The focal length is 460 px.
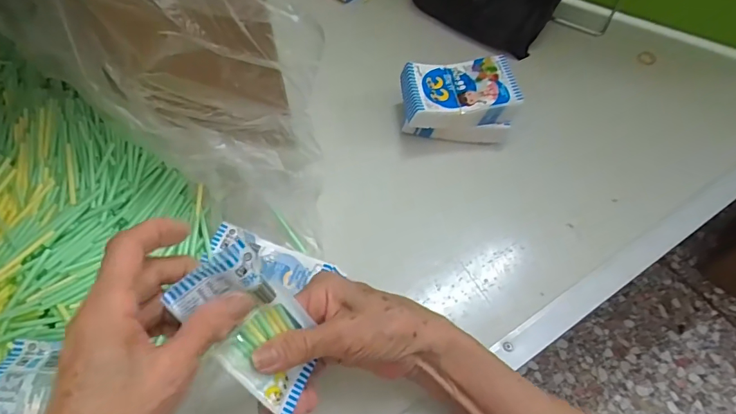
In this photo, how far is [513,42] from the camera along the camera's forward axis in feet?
1.745

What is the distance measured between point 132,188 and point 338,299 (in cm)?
23.2

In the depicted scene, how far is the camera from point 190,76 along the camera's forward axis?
12.77 inches

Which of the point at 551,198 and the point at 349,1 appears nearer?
the point at 551,198

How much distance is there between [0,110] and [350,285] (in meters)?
0.399

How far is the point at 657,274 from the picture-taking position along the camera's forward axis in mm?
1110

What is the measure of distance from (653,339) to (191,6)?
1135 mm

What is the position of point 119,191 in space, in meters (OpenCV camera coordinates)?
(-0.217, -0.014, 0.401)

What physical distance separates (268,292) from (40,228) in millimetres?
229

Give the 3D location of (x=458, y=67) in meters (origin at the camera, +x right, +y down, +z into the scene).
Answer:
(0.094, -0.145, 0.477)

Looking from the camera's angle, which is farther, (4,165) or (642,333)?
(642,333)

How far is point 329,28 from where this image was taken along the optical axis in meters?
0.614

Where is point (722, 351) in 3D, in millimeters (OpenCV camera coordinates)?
(786, 320, 1016)

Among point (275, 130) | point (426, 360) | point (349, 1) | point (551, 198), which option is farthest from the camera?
point (349, 1)

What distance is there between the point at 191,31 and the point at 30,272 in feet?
0.765

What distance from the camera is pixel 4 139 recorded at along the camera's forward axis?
0.423 m

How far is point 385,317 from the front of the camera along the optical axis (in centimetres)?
28.7

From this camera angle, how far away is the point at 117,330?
0.213 metres

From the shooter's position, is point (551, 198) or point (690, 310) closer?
point (551, 198)

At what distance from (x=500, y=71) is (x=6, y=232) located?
1.511ft

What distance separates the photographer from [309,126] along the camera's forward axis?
0.419 metres

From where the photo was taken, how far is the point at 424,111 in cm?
44.0

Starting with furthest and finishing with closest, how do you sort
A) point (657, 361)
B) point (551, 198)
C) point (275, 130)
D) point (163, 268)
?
point (657, 361) > point (551, 198) > point (275, 130) > point (163, 268)
